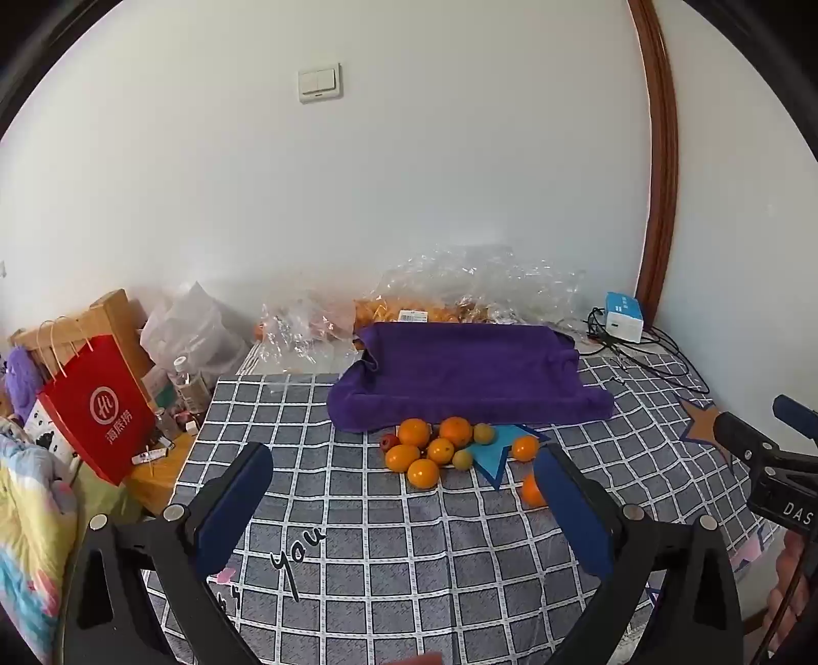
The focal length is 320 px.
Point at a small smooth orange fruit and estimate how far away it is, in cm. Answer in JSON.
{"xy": [455, 428], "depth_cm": 36.5}
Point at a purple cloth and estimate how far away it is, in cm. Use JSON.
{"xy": [498, 375], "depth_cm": 48.1}
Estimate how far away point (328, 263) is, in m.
0.649
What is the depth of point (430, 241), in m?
0.630
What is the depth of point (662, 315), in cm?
61.7
